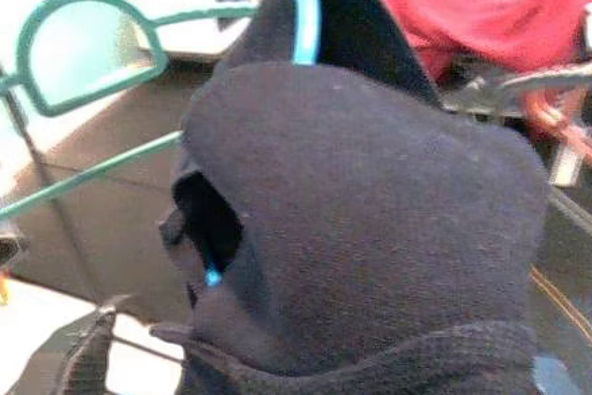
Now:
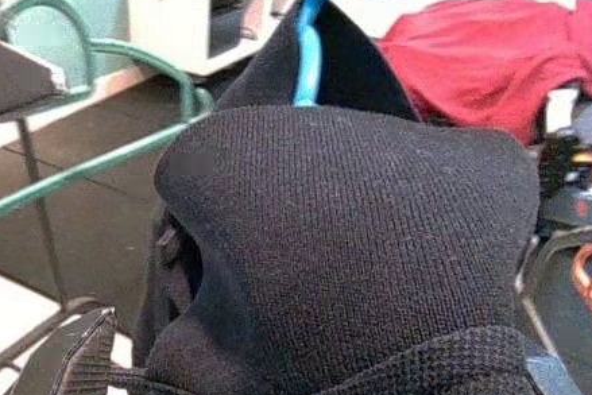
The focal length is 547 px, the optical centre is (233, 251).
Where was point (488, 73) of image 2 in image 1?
out of view
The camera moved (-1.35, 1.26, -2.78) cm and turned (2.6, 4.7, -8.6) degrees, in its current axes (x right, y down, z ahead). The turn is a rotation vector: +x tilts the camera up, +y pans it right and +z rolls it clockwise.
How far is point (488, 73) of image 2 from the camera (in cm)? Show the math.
In image 1: out of view, so can't triangulate
Depth by eye ~ 105.3 cm
